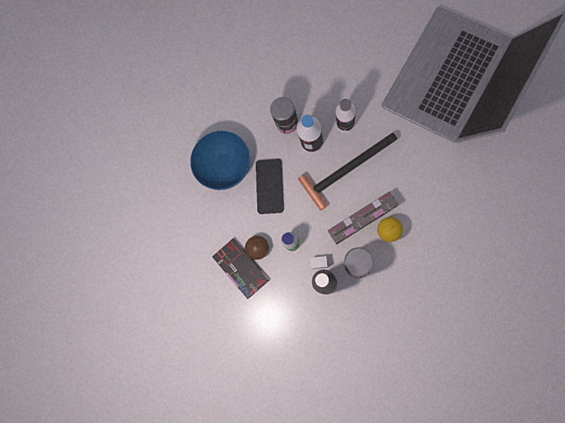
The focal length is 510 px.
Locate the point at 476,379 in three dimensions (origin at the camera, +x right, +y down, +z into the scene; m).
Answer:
(0.494, 0.429, 1.308)

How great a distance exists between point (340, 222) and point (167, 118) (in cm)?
60.8

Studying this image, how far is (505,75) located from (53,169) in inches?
51.80

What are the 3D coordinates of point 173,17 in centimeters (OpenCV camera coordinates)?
(-33.9, -60.2, 159.5)

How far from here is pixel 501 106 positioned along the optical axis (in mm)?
1271

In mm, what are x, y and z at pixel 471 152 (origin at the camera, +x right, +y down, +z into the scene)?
(518, -162, 1409)

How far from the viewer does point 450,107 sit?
4.677ft

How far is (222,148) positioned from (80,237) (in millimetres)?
495

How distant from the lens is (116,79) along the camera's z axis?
1.583 metres

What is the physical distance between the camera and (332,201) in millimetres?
1434

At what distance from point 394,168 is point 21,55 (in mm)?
1224

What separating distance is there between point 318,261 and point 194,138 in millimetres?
520

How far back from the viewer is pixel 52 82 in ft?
5.280

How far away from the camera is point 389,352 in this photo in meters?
1.346

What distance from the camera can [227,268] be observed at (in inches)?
55.79

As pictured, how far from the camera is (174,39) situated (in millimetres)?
1582

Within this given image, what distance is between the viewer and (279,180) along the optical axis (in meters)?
1.455

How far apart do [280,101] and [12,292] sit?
0.959 meters
